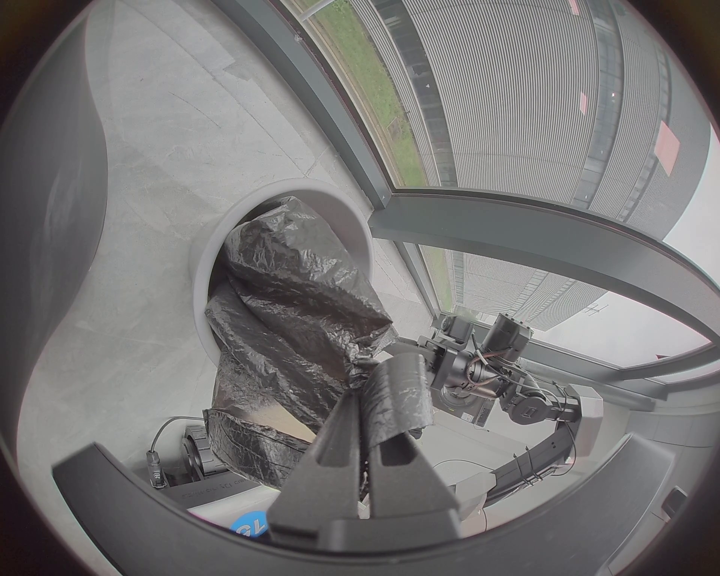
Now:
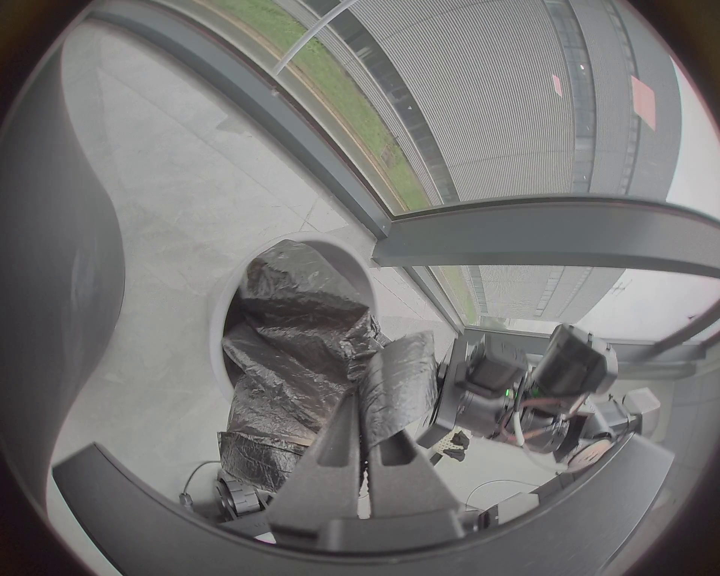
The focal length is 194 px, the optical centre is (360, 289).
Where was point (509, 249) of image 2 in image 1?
[504, 244]
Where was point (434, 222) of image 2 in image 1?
[435, 202]
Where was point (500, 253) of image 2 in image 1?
[495, 246]
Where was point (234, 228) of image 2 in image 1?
[229, 171]
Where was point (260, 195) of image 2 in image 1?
[262, 141]
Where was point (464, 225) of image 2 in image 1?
[465, 211]
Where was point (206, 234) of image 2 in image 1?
[198, 174]
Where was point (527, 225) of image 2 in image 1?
[526, 226]
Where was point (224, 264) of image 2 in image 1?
[213, 209]
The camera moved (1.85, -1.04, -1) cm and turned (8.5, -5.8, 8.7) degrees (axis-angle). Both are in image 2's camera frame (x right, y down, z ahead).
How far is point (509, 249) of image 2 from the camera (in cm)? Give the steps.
In image 1: (504, 244)
Lens distortion: too large to triangulate
Depth by eye ≈ 38.3 cm
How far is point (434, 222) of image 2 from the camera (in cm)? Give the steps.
In image 1: (435, 202)
Lens distortion: too large to triangulate
Depth by eye ≈ 55.0 cm
